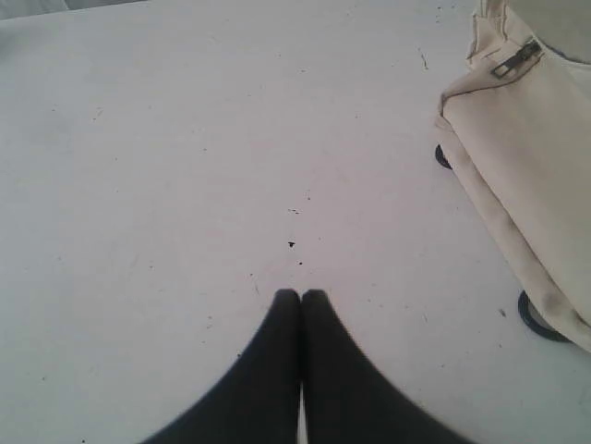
- L/R offset to the zip from the tips?
A. right: 0.16 m B. left: 0.16 m
- A
- Tell me the distance from the viewpoint to the zip.
A. 0.35 m B. 0.21 m C. 0.57 m D. 0.13 m
- A
- From the camera's perspective on the wrist, up or down to point at the zip?
A. down B. up
- B
